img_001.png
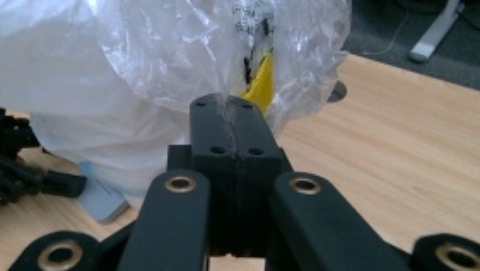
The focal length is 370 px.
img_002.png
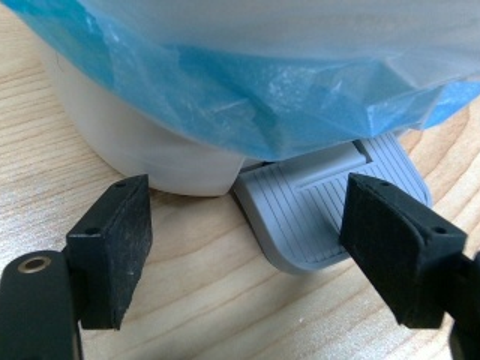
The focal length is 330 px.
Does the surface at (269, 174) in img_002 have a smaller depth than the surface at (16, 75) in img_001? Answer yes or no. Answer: yes
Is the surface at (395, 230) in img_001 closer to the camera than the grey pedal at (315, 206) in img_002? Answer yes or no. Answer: no
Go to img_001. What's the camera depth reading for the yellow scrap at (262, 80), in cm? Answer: 13.2 cm
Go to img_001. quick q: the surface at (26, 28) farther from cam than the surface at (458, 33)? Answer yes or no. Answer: no
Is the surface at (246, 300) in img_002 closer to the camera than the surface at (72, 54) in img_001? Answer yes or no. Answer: yes
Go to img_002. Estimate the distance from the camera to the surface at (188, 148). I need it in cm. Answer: 9.1 cm
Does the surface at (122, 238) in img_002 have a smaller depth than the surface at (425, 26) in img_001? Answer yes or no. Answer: yes
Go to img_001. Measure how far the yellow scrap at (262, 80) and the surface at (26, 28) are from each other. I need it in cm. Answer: 11.7 cm
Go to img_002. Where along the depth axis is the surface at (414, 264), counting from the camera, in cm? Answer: 6.7 cm
